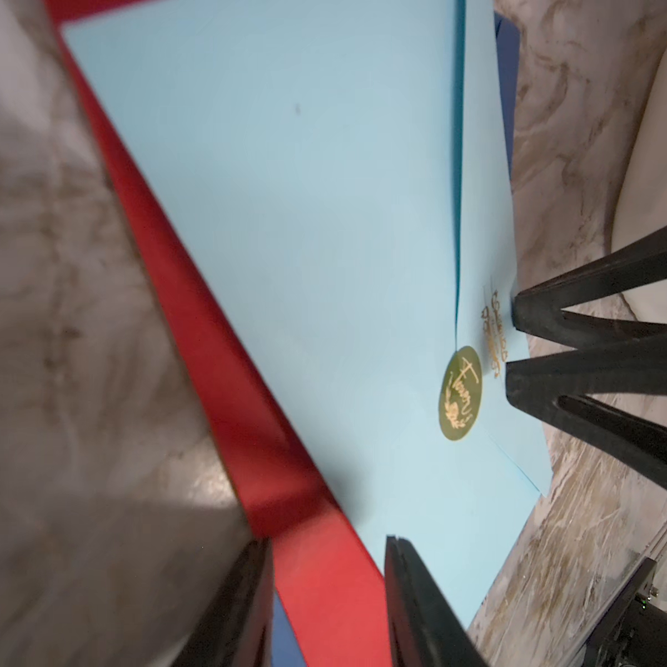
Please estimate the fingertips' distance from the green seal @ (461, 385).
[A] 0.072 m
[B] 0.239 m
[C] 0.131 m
A
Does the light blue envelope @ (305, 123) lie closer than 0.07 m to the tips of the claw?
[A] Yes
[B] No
B
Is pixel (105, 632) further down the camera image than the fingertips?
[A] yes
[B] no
A
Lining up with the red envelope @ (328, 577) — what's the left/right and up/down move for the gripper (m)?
Left 0.001 m, down 0.020 m
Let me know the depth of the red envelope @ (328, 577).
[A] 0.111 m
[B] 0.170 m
A
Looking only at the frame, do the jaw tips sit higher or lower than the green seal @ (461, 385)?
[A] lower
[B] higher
A
